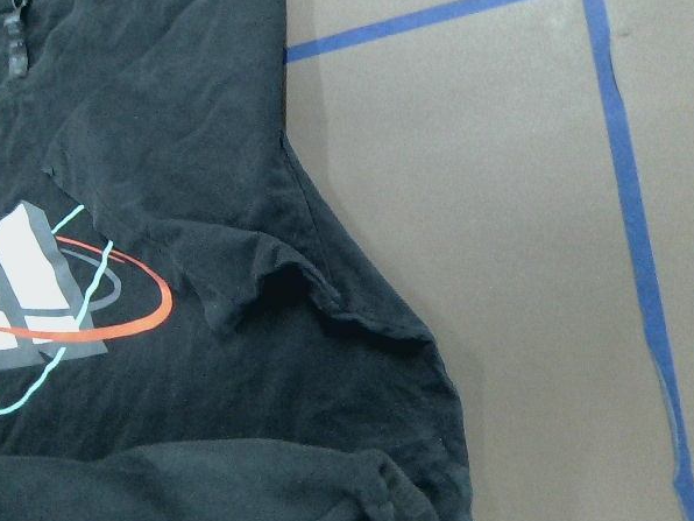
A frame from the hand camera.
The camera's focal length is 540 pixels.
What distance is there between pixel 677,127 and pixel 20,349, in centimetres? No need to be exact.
That's roughly 41 centimetres.
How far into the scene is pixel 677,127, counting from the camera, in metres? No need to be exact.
About 0.27 metres from the camera.
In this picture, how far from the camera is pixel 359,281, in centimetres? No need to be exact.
30 centimetres or so.
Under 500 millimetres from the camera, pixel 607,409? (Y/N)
Y
